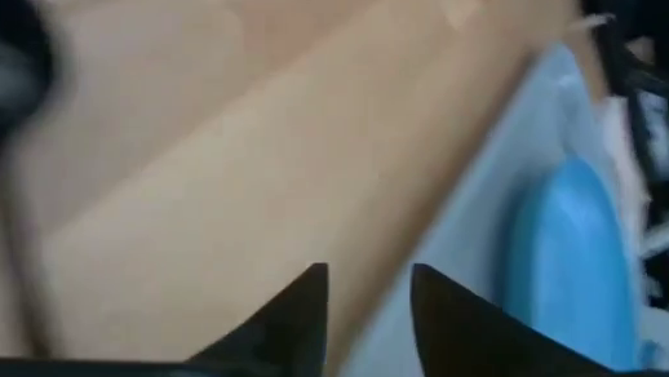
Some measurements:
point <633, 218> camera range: 599mm
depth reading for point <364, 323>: 197mm
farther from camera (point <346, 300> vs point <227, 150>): point <346, 300>
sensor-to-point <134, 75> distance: 139mm
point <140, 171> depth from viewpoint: 136mm
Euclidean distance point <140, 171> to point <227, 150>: 35mm
